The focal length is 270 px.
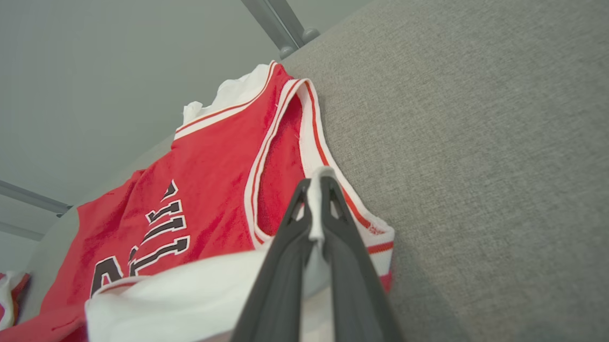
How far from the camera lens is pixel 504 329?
9.9cm

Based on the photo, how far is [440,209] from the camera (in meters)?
0.131

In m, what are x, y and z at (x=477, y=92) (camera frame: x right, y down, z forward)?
(0.102, -0.046, 0.152)

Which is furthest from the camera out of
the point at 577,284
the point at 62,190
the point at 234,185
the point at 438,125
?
the point at 62,190

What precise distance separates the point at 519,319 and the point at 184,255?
19.6 centimetres

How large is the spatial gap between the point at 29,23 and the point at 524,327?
0.833 meters

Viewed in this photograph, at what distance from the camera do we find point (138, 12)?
516 mm

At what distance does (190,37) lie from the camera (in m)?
0.567

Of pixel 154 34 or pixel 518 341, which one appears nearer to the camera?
pixel 518 341

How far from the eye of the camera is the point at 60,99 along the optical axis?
639 mm

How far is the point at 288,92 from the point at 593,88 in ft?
0.593

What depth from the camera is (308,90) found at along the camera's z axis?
21.5cm

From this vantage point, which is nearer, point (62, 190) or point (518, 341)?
point (518, 341)

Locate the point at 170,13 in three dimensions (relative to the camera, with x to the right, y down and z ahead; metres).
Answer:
(-0.271, -0.320, 0.526)

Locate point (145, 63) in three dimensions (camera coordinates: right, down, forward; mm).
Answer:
(-365, -246, 599)

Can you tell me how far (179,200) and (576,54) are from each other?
0.960ft

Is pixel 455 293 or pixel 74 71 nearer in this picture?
pixel 455 293

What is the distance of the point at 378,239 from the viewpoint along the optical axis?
12.8cm

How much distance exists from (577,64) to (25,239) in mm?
1275

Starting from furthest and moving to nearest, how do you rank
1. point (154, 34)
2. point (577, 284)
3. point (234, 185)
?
point (154, 34) → point (234, 185) → point (577, 284)

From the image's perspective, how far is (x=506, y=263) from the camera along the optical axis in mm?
108

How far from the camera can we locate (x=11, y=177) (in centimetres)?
81.6

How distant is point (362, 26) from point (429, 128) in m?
0.157
